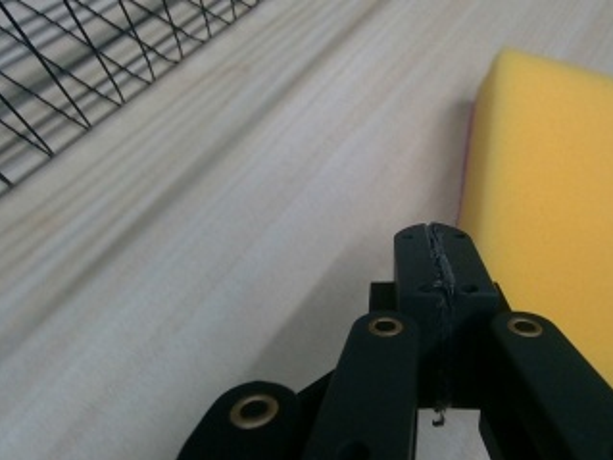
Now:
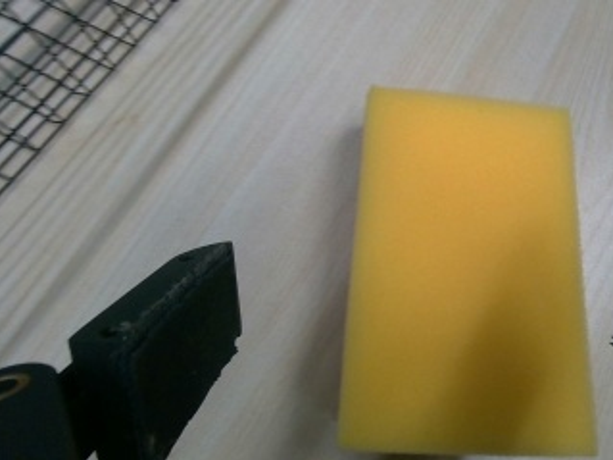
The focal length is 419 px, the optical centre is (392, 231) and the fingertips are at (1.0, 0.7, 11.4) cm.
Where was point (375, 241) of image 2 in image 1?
[514, 181]
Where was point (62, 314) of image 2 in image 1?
[156, 240]
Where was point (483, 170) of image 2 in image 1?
[611, 133]
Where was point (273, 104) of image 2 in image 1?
[381, 74]
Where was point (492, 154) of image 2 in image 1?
out of view
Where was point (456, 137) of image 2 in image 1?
[584, 101]
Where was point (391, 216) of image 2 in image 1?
[528, 160]
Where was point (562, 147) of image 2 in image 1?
out of view
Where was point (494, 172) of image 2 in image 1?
out of view
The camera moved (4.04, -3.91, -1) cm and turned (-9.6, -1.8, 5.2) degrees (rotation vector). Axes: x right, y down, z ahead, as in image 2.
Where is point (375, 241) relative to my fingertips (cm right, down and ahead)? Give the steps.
Match in image 1: (514, 181)
Lens distortion: small
Without the rotation = (514, 181) rotated by (9.6, 1.8, -5.2) degrees = (525, 95)
Disparity in x = 525 − 375 = 150 px
Pixels from centre = 525 − 392 = 133 px
Depth = (focal length × move right − pixels from centre × move ahead) ÷ disparity = (419 × 4.04 − 133 × (-1)) ÷ 150 = (1692.76 − (-133)) ÷ 150 = 1825.76 ÷ 150 = 12.2 cm
Right of the camera = (x − centre x) × depth ÷ focal length = (375 − 392) × 12.2 ÷ 419 = -0.5 cm
Down from the camera = (y − centre y) × depth ÷ focal length = (241 − 231) × 12.2 ÷ 419 = 0.3 cm
From the fingertips = (right, down, depth) − fingertips = (-0.5, 0.3, 12.2) − (1.0, 0.7, 11.4) = (-1.5, -0.4, 0.8) cm
If I closed now, would that point be between the fingertips? maybe
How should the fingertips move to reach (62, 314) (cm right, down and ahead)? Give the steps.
Match in image 1: (156, 240)
Lens distortion: small
Without the rotation = (156, 240) rotated by (9.6, 1.8, -5.2) degrees = (170, 191)
Disparity in y = 191 − 314 = -123 px
Pixels from centre = 191 − 231 = -40 px
Depth = (focal length × move down − pixels from centre × move ahead) ÷ disparity = (419 × (-3.91) − (-40) × (-1)) ÷ (-123) = (-1638.29 − 40) ÷ (-123) = -1678.29 ÷ (-123) = 13.6 cm
Right of the camera = (x − centre x) × depth ÷ focal length = (62 − 392) × 13.6 ÷ 419 = -10.7 cm
Down from the camera = (y − centre y) × depth ÷ focal length = (314 − 231) × 13.6 ÷ 419 = 2.7 cm
From the fingertips = (right, down, depth) − fingertips = (-10.7, 2.7, 13.6) − (1.0, 0.7, 11.4) = (-11.7, 2.0, 2.2) cm
If I closed now, would that point be between the fingertips? no
